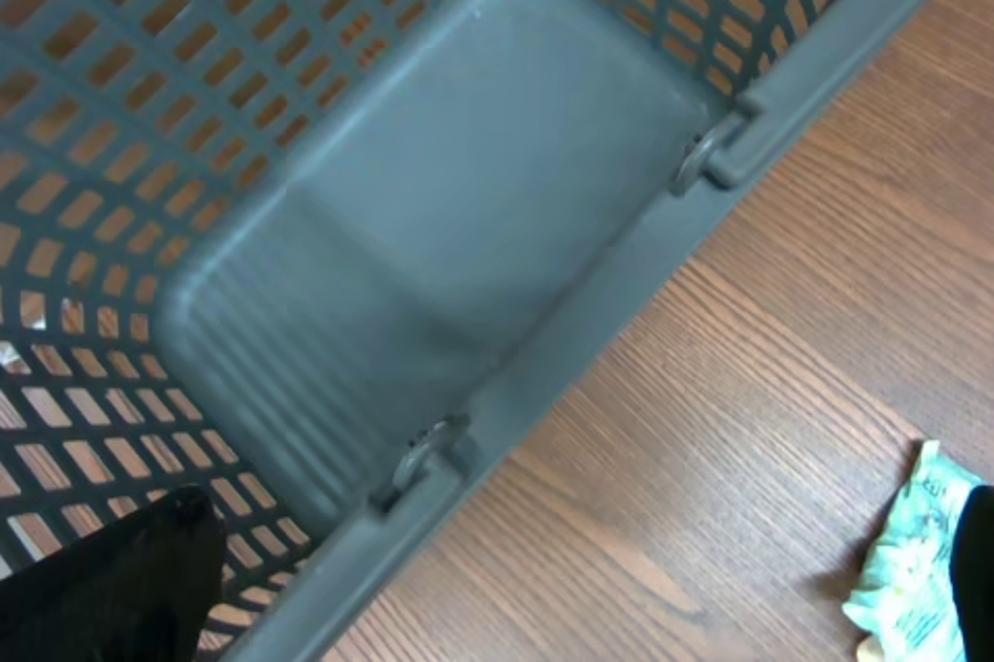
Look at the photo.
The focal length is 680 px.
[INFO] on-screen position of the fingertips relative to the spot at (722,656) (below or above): Above.
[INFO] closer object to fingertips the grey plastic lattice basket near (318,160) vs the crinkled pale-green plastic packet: The crinkled pale-green plastic packet.
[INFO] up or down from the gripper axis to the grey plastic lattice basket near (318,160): Down.
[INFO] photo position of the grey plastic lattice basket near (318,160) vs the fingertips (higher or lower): Higher.
